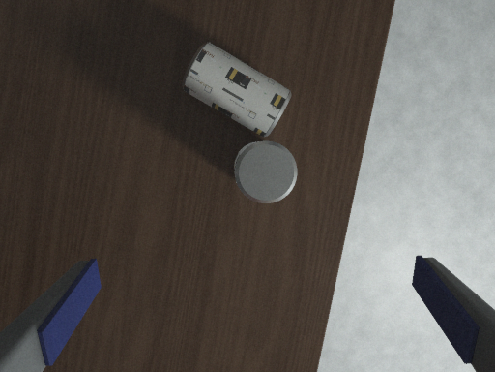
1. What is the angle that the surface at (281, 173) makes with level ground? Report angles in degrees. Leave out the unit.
0
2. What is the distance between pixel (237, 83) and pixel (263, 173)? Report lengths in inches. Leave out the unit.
5
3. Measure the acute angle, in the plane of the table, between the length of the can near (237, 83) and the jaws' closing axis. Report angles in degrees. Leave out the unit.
31
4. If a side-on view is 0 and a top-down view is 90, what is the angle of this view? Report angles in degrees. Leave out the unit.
84
